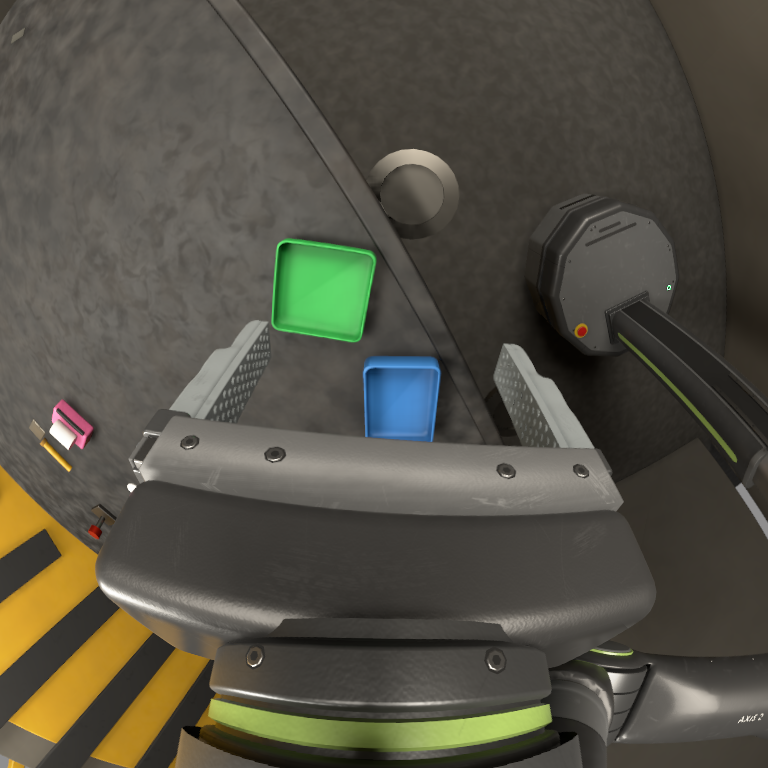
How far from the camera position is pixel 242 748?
0.92 inches

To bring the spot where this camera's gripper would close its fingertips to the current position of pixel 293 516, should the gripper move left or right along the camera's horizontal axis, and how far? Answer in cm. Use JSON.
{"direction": "left", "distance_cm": 1.7}

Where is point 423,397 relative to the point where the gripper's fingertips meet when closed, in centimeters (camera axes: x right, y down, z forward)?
(5.1, 3.4, 29.0)

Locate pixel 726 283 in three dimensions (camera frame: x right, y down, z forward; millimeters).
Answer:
(1625, -477, 1039)

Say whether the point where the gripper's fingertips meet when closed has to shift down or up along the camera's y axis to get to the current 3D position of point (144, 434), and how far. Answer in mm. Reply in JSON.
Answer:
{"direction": "down", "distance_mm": 31}

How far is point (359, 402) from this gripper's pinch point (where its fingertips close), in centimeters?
30.4

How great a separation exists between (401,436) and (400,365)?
128 millimetres

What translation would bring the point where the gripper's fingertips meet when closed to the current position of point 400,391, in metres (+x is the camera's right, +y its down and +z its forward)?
(0.020, 0.026, 0.285)

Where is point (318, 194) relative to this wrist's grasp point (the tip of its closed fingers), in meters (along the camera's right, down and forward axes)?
(-0.068, -0.177, 0.154)

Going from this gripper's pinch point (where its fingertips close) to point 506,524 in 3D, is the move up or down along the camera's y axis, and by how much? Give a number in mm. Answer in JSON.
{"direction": "down", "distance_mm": 43}

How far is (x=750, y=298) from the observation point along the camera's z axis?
901 millimetres

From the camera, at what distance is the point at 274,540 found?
53 mm

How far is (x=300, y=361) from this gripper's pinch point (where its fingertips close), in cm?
28.5

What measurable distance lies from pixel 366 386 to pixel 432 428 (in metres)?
0.105

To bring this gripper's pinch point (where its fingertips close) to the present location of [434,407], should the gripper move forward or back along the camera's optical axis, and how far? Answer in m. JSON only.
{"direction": "forward", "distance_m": 0.269}

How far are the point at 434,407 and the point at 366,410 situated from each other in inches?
3.34

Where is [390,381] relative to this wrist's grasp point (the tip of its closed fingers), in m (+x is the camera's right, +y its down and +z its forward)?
(0.007, 0.013, 0.277)

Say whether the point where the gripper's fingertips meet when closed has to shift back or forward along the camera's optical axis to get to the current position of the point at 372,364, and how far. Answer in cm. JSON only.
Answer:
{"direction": "forward", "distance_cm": 23.9}

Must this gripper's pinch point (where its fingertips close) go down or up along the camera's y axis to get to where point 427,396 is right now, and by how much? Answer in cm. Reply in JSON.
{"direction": "down", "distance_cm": 3.3}

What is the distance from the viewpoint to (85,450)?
0.547 metres
